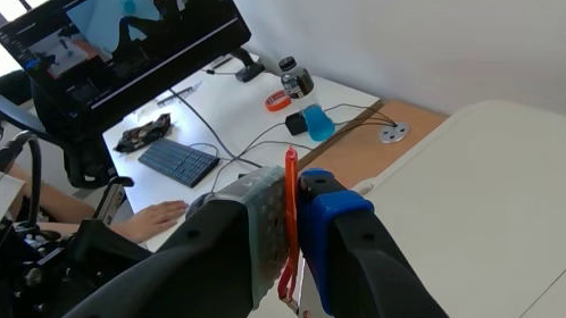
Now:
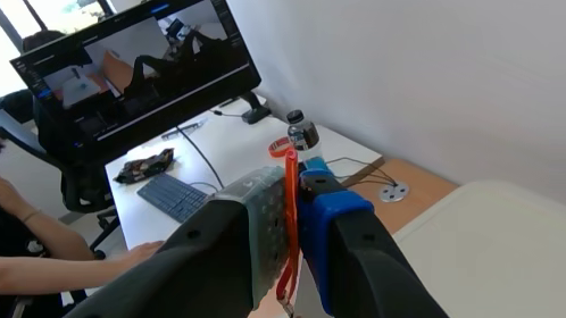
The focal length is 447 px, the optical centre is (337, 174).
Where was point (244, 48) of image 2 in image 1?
[231, 1]
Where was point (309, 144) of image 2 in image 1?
[304, 91]
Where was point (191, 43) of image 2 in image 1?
[175, 0]
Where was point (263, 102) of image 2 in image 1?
[256, 59]
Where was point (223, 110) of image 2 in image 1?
[216, 70]
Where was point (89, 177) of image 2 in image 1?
[90, 152]
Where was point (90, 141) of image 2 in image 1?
[84, 110]
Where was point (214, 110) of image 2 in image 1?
[206, 70]
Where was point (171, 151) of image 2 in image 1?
[167, 116]
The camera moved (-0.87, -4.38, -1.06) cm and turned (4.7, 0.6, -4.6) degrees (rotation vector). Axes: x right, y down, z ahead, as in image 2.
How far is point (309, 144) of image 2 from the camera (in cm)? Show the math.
In image 1: (304, 91)
Lens distortion: small
Corrected for the turn = (304, 91) rotated by (-4.7, -0.6, 4.6) degrees = (305, 126)
Shift in y = 126 - 144 = -18 px
Pixels from centre = 126 - 174 = -48 px
Depth = (focal length * move down - pixels from centre * move ahead) / shift = (447 * (-4.38) - (-48) * (-1.06)) / (-18) = (-1957.86 - 50.88) / (-18) = -2008.74 / (-18) = 111.6 cm
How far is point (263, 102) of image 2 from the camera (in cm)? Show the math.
In image 1: (256, 59)
Lens distortion: small
Corrected for the turn = (256, 59) rotated by (-4.7, -0.6, 4.6) degrees = (261, 91)
Shift in y = 91 - 102 = -11 px
Pixels from centre = 91 - 174 = -83 px
Depth = (focal length * move down - pixels from centre * move ahead) / shift = (447 * (-4.38) - (-83) * (-1.06)) / (-11) = (-1957.86 - 87.98) / (-11) = -2045.84 / (-11) = 186.0 cm
